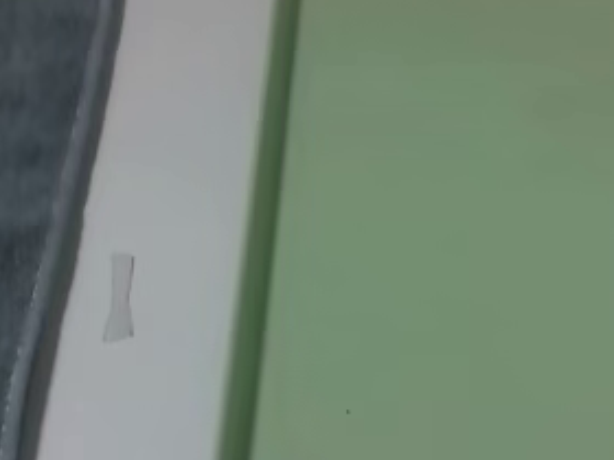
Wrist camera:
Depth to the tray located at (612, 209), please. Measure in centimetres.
49.3
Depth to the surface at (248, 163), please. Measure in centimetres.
52.2
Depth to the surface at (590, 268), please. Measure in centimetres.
47.4
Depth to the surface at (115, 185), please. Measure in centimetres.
51.9
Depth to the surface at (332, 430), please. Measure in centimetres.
43.6
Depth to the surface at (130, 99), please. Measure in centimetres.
55.2
